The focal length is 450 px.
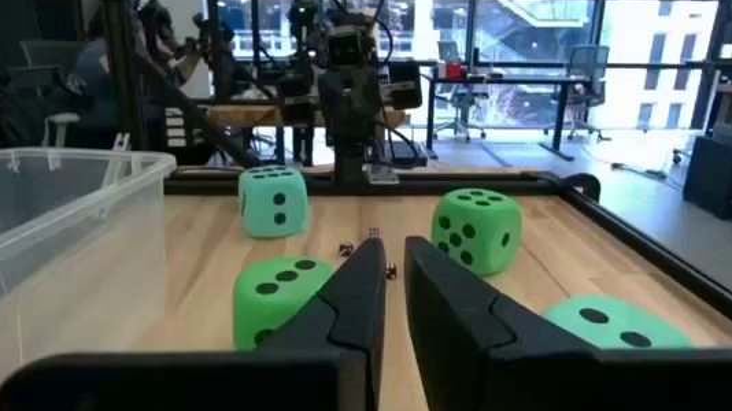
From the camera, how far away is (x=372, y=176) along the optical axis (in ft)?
2.57

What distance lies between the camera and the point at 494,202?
0.51 metres

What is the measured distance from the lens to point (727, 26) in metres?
4.20

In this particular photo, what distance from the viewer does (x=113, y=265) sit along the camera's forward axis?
1.172 ft

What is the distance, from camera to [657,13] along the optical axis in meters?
4.56

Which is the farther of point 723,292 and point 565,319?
point 723,292

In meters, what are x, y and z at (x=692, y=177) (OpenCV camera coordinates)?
(2.454, -0.211, 3.354)

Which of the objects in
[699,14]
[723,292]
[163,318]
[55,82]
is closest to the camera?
[163,318]

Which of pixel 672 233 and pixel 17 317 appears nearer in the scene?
pixel 17 317

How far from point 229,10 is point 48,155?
4.83 meters

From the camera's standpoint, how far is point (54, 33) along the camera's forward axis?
10.957 ft

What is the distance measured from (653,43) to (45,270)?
5.71 m

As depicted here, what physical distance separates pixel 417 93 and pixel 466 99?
4.51 metres

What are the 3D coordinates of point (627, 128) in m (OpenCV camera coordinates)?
(2.891, -0.859, 4.928)

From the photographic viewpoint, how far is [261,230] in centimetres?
59.0

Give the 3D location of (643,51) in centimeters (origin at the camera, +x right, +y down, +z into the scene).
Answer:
(295.0, -163.8, 468.4)

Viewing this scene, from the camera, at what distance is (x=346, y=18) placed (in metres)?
0.60

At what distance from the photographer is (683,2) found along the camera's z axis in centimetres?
451.4

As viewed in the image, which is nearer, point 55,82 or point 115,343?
point 115,343

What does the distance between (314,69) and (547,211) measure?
42.2cm

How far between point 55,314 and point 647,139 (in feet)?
18.13

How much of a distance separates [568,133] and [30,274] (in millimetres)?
5416

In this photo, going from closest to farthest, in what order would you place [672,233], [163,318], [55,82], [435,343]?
[435,343] → [163,318] → [55,82] → [672,233]
